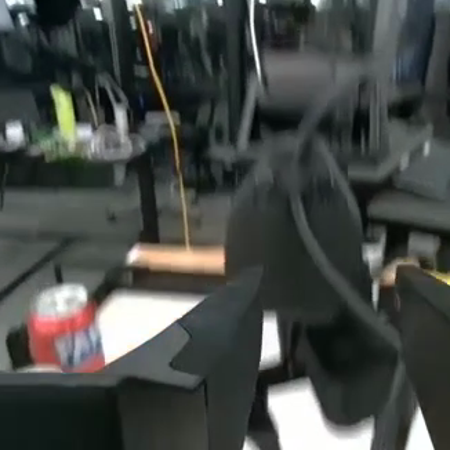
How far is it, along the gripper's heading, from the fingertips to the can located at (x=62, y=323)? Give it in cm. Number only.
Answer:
26.1
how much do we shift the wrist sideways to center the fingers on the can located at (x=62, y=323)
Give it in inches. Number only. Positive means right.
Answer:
-8.8
